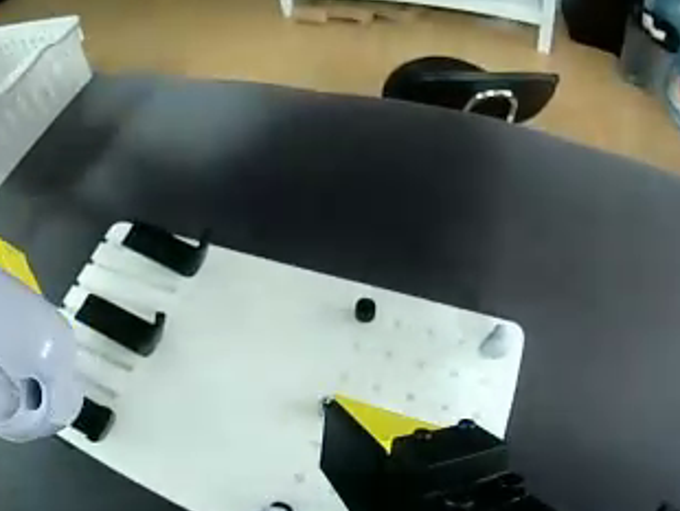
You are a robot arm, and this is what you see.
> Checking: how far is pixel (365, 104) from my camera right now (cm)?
About 39.0 cm.
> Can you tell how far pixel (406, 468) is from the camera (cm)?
About 7.8 cm.
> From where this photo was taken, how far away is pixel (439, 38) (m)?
About 1.727 m.
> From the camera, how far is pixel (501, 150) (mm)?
About 353 mm.
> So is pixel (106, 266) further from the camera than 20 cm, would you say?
Yes.
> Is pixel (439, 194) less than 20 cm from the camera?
No.
